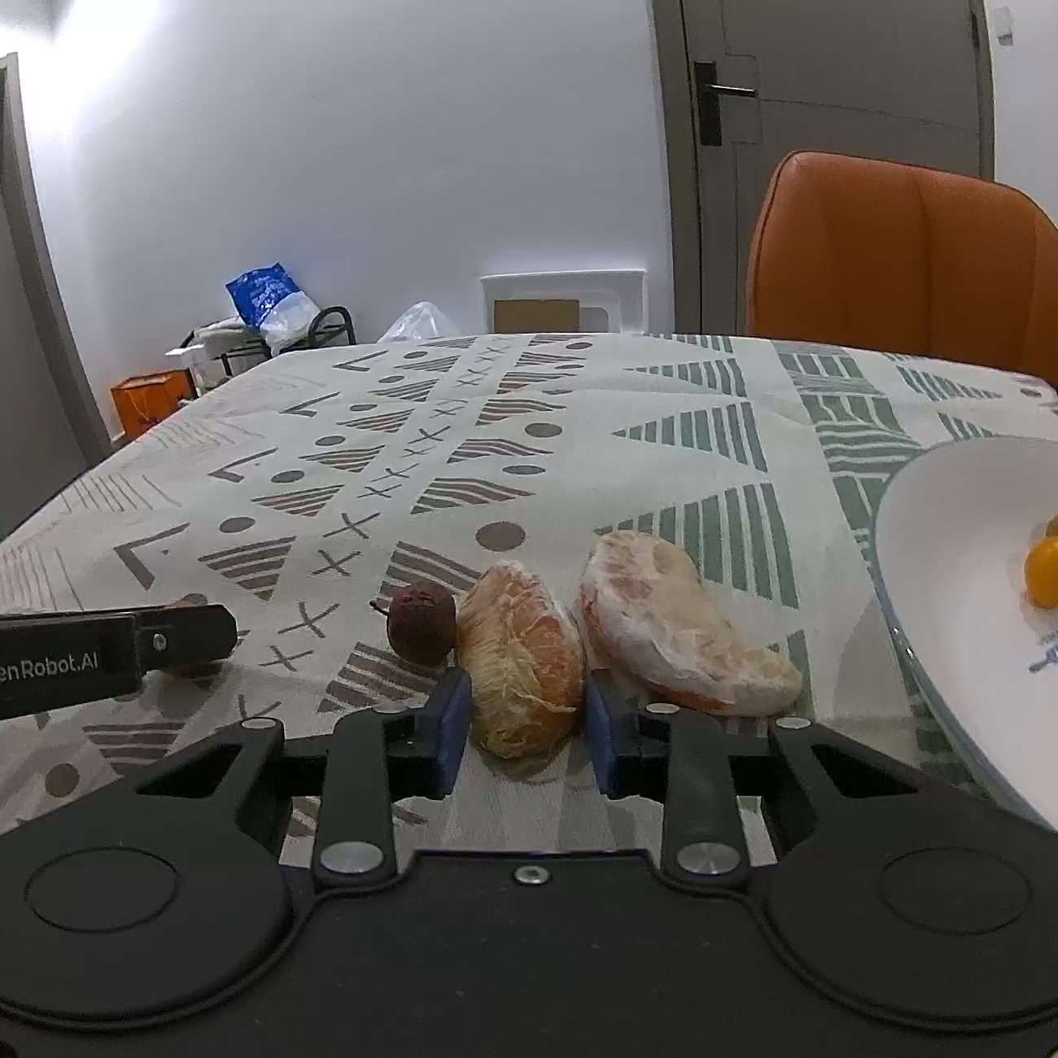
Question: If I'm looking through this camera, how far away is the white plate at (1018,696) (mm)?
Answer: About 137 mm.

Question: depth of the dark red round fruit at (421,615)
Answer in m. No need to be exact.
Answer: The dark red round fruit at (421,615) sits about 0.18 m away.

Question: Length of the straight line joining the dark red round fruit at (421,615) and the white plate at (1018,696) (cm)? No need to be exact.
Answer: Best guess: 19 cm.

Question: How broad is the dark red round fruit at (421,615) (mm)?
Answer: My estimate is 22 mm.

